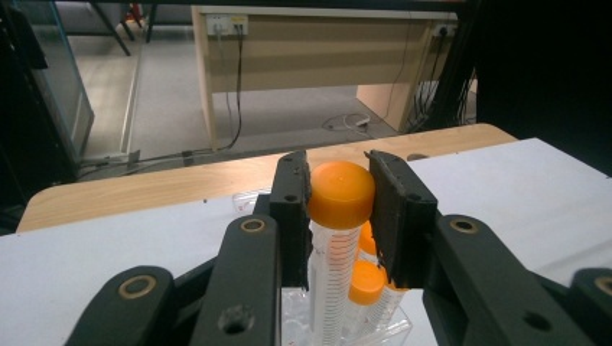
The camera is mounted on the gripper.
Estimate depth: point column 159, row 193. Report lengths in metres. Point column 159, row 193 sits about 0.406 m away.
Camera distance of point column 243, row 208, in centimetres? Around 27.1 cm.
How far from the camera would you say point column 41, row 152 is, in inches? Depth: 44.0 in.
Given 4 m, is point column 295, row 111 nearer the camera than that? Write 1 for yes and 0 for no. 1
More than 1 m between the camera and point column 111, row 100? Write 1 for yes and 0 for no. 1
